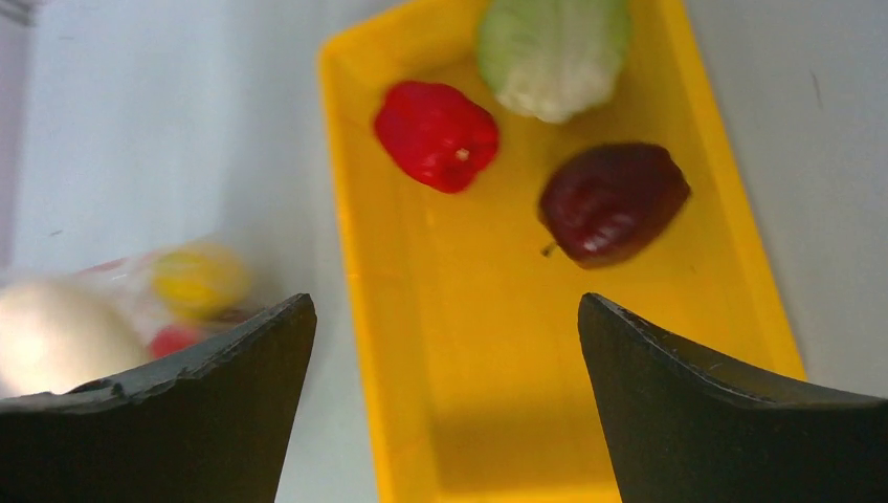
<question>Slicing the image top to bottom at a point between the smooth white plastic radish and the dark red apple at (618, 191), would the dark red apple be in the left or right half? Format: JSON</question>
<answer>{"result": "right"}</answer>
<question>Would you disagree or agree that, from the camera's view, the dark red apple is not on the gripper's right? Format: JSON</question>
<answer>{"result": "disagree"}</answer>
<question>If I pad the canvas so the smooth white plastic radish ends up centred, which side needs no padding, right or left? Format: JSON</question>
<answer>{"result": "right"}</answer>
